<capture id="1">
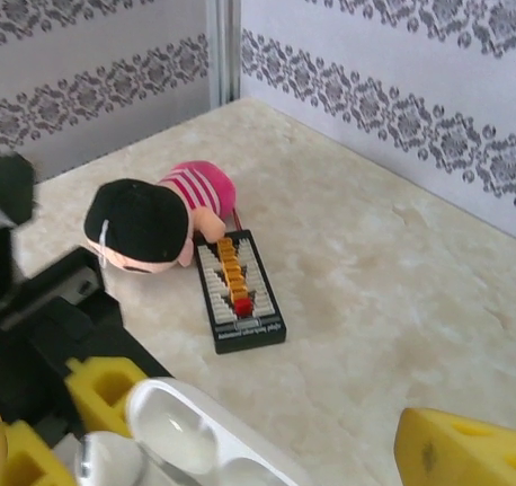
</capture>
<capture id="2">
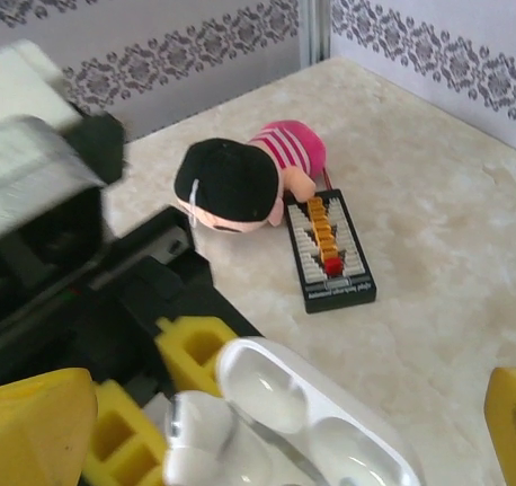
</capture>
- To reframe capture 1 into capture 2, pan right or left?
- left
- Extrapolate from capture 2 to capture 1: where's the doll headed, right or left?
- left
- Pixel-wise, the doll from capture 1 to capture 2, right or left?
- right
